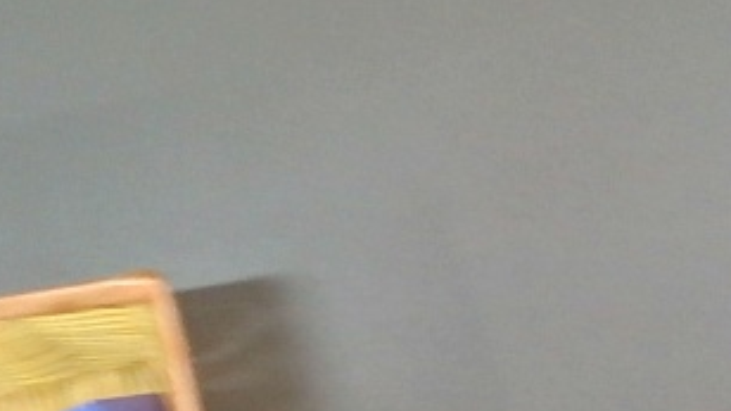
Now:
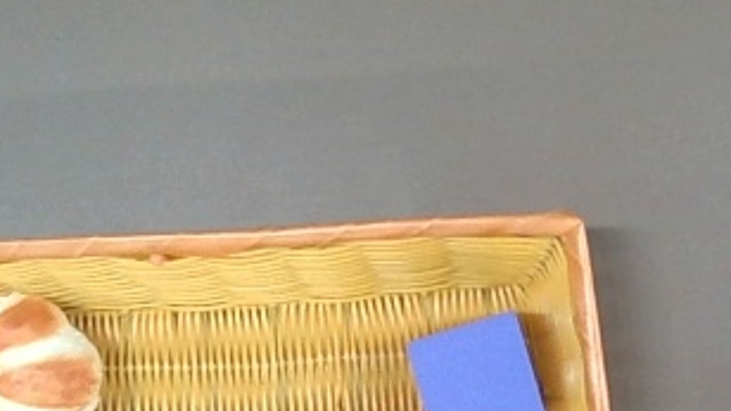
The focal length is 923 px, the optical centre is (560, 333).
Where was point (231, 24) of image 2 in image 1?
out of view
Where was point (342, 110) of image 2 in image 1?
out of view
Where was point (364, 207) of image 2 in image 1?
out of view
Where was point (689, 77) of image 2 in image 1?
[338, 81]
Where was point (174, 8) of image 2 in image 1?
out of view
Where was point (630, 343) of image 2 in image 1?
out of view
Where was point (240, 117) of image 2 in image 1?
out of view
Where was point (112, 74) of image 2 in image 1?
out of view
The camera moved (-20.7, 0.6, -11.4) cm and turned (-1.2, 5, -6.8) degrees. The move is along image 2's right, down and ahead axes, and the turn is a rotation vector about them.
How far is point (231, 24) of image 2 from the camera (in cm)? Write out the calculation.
Same point in image 1: out of view, so can't triangulate
Depth ≈ 54.3 cm
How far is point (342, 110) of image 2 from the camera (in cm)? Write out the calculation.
Same point in image 1: out of view, so can't triangulate
Depth ≈ 54.3 cm
